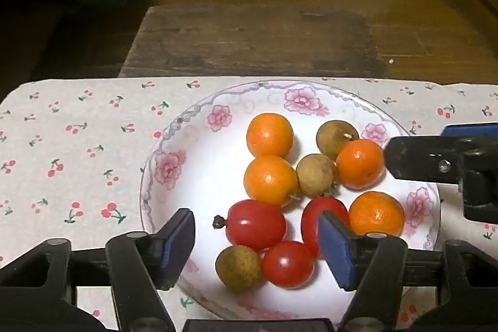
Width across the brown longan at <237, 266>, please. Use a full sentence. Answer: The breadth of the brown longan at <237, 266> is about 24 millimeters.
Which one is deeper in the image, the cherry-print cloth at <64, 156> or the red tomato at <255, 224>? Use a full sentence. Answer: Between the red tomato at <255, 224> and the cherry-print cloth at <64, 156>, the more distant from the lens is the cherry-print cloth.
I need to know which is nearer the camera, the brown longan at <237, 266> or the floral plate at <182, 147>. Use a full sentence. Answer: Checking the brown longan at <237, 266> against the floral plate at <182, 147>, the one with less depth is the brown longan.
